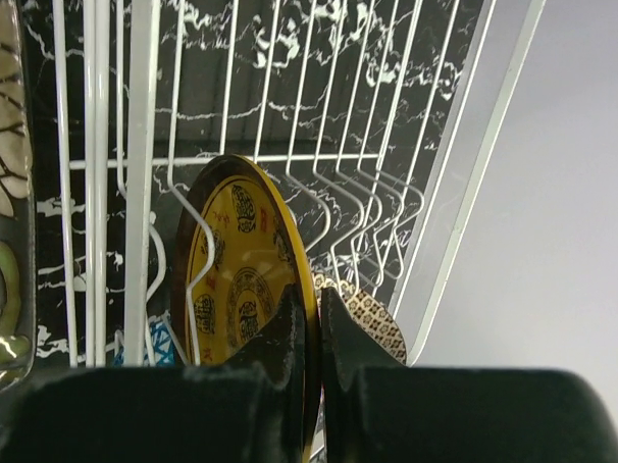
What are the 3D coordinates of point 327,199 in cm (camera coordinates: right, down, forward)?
(1.8, -3.1, 38.5)

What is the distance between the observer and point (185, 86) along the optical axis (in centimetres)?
23.0

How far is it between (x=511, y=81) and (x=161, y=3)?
254 millimetres

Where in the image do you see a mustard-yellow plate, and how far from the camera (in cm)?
[233,264], 20.4 cm

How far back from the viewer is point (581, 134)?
43.6 cm

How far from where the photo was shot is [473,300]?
0.541m

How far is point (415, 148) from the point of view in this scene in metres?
0.486

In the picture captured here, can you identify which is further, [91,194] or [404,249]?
[404,249]

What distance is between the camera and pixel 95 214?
0.219m

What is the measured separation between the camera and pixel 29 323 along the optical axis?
0.188m

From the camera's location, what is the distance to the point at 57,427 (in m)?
0.030

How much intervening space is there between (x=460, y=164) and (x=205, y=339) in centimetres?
42.8

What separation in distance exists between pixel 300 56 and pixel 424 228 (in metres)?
0.356

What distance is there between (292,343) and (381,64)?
33.8cm

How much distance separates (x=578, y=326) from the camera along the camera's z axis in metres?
0.462

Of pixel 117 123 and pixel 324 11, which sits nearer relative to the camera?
pixel 117 123

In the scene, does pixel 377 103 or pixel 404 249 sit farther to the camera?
pixel 404 249

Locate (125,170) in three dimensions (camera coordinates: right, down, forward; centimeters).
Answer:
(-10.2, -3.4, 22.3)
